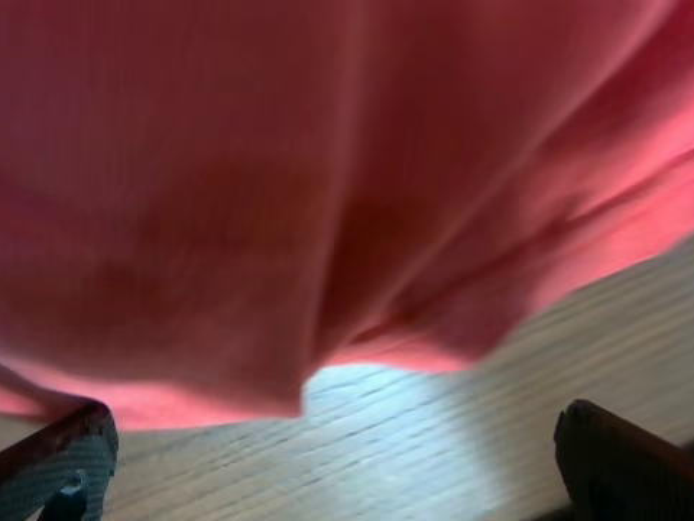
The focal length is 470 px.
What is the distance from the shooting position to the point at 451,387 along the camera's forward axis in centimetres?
12.8

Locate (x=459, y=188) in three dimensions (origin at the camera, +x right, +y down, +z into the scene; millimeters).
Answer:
(23, -15, 98)

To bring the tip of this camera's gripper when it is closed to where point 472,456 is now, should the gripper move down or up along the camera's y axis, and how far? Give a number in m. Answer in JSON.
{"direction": "down", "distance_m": 0.027}

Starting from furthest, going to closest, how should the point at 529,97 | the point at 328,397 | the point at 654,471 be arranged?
the point at 328,397
the point at 529,97
the point at 654,471

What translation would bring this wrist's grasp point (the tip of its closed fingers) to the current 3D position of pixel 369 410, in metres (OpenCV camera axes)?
(0.009, 0.005, 0.028)

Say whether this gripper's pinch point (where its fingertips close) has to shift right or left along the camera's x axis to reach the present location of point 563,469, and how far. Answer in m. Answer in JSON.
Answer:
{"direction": "right", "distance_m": 0.047}

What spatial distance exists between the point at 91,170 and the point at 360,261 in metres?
0.053

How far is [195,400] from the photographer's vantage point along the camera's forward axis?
10.4 cm

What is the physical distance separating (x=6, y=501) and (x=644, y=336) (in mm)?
156

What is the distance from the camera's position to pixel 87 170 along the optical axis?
0.077 metres

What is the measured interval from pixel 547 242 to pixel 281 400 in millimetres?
73

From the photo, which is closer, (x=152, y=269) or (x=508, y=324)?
(x=152, y=269)

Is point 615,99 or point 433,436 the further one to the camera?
point 433,436

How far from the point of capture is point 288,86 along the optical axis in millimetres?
78

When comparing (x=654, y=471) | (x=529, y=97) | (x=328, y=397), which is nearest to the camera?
(x=654, y=471)

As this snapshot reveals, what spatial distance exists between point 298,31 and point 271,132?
17 millimetres

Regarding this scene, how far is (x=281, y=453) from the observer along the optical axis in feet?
0.401

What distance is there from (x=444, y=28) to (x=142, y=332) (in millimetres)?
80

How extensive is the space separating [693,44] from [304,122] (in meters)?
0.082

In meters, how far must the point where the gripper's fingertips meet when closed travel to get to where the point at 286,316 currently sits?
0.025

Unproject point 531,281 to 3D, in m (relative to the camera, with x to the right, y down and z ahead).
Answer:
(0.045, 0.005, 0.115)

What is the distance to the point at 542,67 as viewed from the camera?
3.50 inches

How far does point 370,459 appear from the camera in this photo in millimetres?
133

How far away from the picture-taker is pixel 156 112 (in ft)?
0.247

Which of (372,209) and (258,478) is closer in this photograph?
(372,209)

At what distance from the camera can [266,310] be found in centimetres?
9.8

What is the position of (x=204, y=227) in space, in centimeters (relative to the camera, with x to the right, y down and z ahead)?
(-2.7, -0.6, 8.7)
